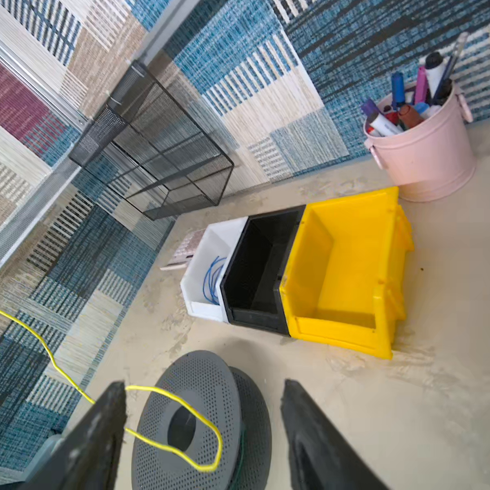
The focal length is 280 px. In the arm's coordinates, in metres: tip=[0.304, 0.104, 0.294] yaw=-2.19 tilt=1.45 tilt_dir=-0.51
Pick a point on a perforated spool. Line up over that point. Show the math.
Perforated spool: pixel (198, 376)
Spot straight below the gripper: below the image
Error right in the image ~ -0.192 m
Error up in the image ~ 0.168 m
Image right, in the arm's axes = (cos(yaw), sin(yaw)) = (cos(-2.19), sin(-2.19)) = (-0.580, -0.814)
Image up, in the arm's axes = (-sin(yaw), cos(yaw)) = (0.814, -0.580)
Move = error right * image right + error up * image up = -0.192 * (-0.580, -0.814) + 0.168 * (0.814, -0.580) = (0.248, 0.059) m
Goal = tip + move = (0.304, 0.104) + (0.248, 0.059) = (0.552, 0.163) m
Length of the move = sqrt(0.248**2 + 0.059**2) = 0.255 m
Already lined up (within 0.02 m)? 0.255 >= 0.02, so no
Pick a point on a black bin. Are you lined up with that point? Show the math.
Black bin: pixel (258, 261)
Spot straight below the gripper: below the image
Error right in the image ~ -0.074 m
Error up in the image ~ 0.347 m
Image right, in the arm's axes = (cos(yaw), sin(yaw)) = (cos(-2.19), sin(-2.19)) = (-0.580, -0.814)
Image up, in the arm's axes = (-sin(yaw), cos(yaw)) = (0.814, -0.580)
Move = error right * image right + error up * image up = -0.074 * (-0.580, -0.814) + 0.347 * (0.814, -0.580) = (0.325, -0.141) m
Goal = tip + move = (0.304, 0.104) + (0.325, -0.141) = (0.629, -0.037) m
Length of the move = sqrt(0.325**2 + (-0.141)**2) = 0.354 m
Lined up (within 0.02 m)? 0.354 >= 0.02, so no
